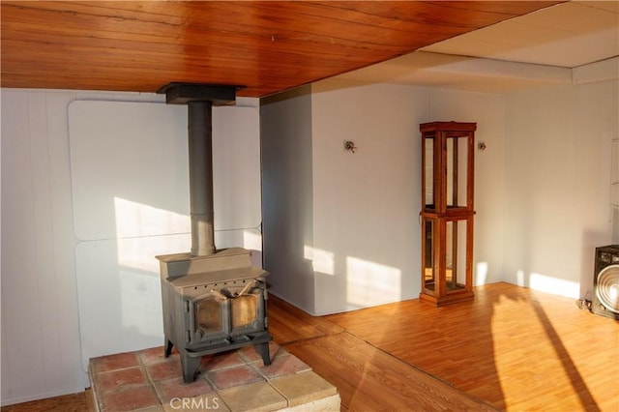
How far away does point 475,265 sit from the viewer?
5984mm

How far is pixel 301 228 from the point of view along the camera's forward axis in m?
5.08

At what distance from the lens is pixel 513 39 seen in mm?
3965

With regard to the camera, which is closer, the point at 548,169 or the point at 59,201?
the point at 59,201

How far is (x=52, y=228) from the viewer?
3.24 metres

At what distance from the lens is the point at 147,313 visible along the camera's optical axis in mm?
3523

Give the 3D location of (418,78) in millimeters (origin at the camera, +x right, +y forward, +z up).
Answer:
(1037, 4844, 1212)

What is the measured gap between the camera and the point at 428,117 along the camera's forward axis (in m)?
5.43

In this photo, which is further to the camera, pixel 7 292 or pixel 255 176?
pixel 255 176

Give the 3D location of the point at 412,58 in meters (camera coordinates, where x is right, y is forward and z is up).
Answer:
(0.86, 4.25, 1.23)

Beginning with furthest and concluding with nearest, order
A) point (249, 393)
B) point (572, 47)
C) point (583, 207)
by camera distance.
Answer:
point (583, 207)
point (572, 47)
point (249, 393)

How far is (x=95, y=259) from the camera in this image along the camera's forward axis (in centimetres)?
336

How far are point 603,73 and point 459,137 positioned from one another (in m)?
1.46

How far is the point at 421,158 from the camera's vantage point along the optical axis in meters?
5.39

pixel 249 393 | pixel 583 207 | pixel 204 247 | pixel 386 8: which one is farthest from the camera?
pixel 583 207

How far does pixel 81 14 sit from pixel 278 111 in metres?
3.73

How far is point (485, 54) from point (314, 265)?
2.49m

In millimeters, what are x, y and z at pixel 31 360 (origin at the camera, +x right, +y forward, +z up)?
(-1762, 3221, -978)

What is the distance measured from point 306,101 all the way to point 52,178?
241cm

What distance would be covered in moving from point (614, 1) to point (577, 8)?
0.20 meters

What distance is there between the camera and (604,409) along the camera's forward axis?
2.96 m

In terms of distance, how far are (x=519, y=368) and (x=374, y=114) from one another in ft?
8.82
